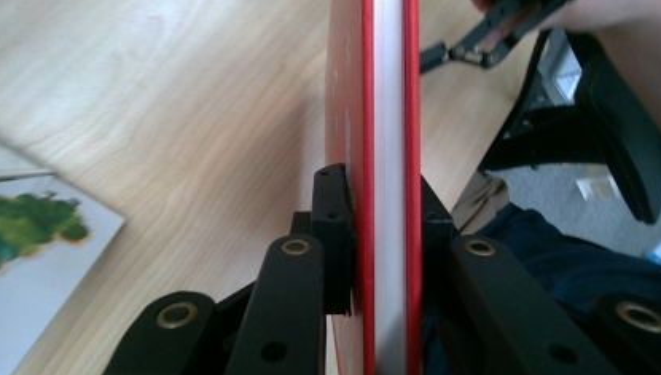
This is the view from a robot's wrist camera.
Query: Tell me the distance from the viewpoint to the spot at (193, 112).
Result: 28.2 cm
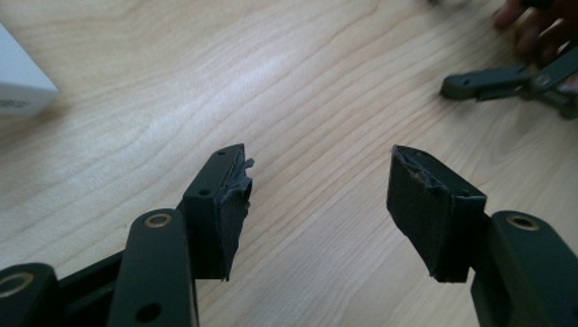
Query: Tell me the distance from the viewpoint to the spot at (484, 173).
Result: 19.8 cm
